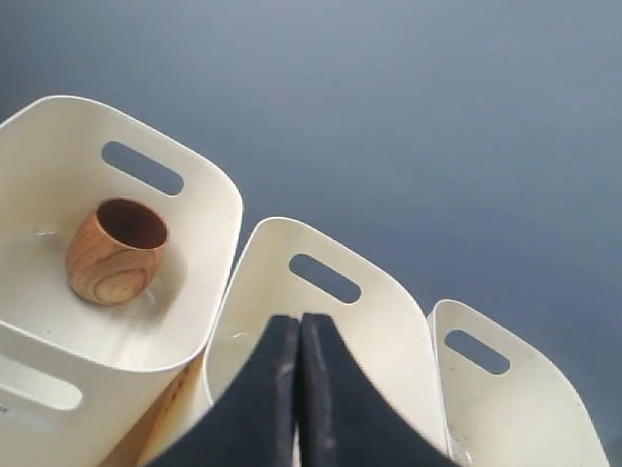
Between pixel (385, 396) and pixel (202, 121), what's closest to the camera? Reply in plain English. Looks like pixel (385, 396).
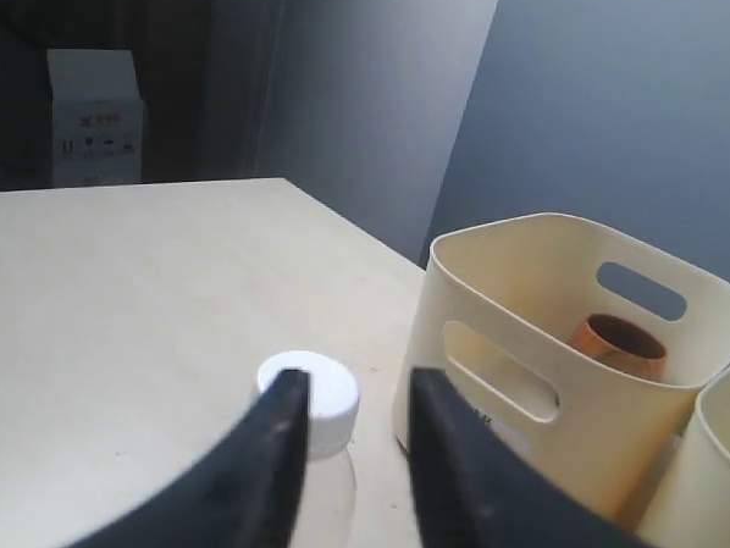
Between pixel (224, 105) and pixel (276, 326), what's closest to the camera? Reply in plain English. Looks like pixel (276, 326).
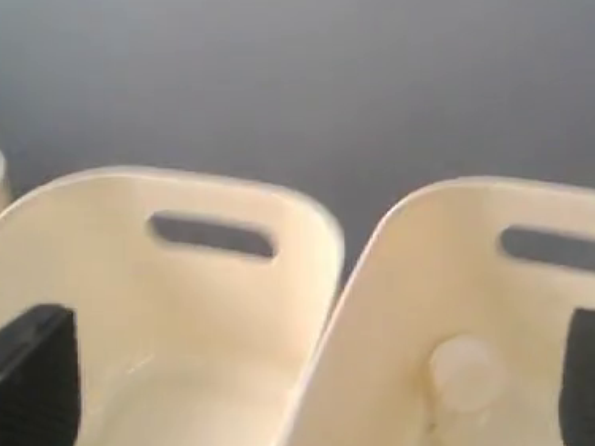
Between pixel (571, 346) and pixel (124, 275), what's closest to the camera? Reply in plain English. Looks like pixel (571, 346).
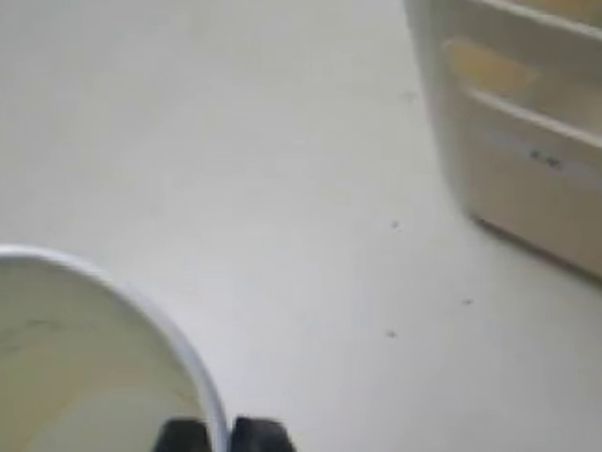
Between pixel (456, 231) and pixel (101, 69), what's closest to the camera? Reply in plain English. Looks like pixel (456, 231).
